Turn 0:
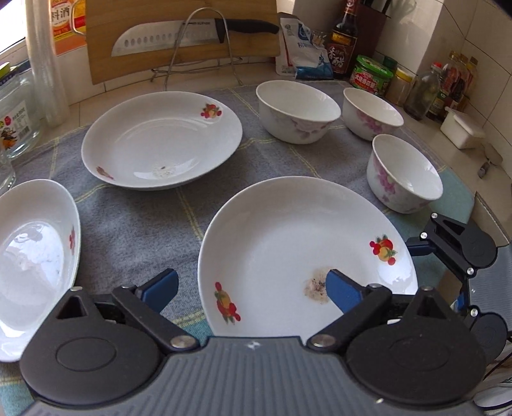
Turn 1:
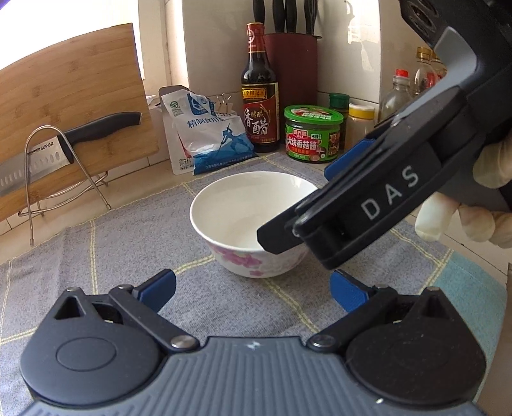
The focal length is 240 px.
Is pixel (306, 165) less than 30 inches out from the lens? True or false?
True.

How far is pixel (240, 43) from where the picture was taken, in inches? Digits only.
16.2

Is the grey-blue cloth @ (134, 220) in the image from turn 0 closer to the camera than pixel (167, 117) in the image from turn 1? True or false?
True.

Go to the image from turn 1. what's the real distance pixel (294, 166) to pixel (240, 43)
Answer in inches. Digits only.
11.9

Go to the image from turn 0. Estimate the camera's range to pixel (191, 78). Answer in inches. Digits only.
15.6

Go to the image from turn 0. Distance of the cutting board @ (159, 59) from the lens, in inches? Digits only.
11.7

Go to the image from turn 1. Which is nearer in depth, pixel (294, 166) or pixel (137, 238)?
pixel (137, 238)

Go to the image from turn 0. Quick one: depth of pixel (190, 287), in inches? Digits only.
7.0

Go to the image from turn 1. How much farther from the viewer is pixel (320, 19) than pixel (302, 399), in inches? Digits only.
12.7

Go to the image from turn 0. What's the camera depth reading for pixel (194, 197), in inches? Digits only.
8.9

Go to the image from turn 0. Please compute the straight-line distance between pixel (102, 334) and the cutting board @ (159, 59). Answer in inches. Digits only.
15.1

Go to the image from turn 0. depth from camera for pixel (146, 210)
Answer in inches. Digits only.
8.3

